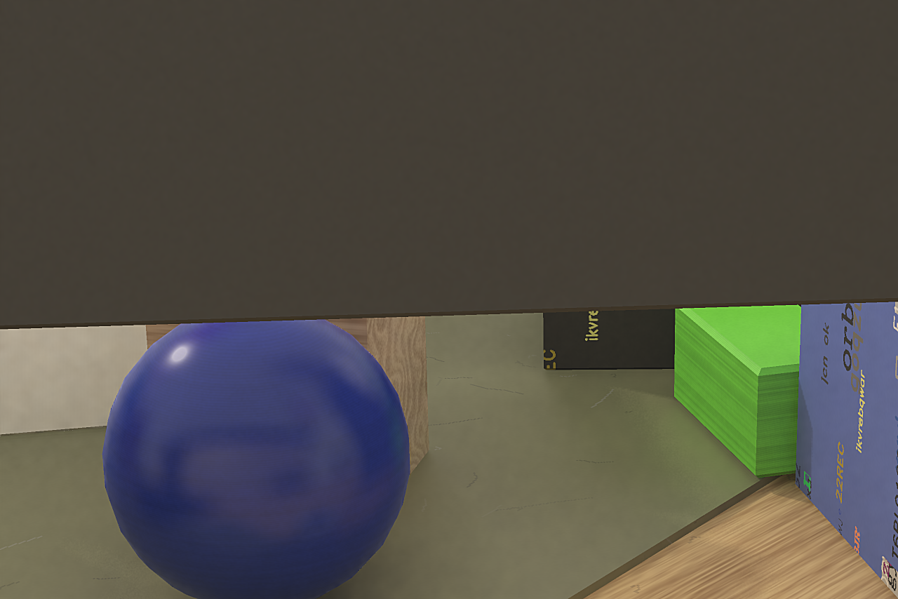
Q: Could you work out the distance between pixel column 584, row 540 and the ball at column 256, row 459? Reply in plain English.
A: The distance of pixel column 584, row 540 from the ball at column 256, row 459 is about 10.0 cm.
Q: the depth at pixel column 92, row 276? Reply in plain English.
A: The camera is separated from pixel column 92, row 276 by 30.3 cm.
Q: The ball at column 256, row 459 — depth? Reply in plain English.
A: The camera is separated from the ball at column 256, row 459 by 39.5 cm.
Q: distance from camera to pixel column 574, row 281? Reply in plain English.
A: The range from the camera to pixel column 574, row 281 is 30.6 cm.
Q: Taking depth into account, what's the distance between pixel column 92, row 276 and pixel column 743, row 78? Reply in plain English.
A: distance from pixel column 92, row 276 to pixel column 743, row 78 is roughly 10.5 cm
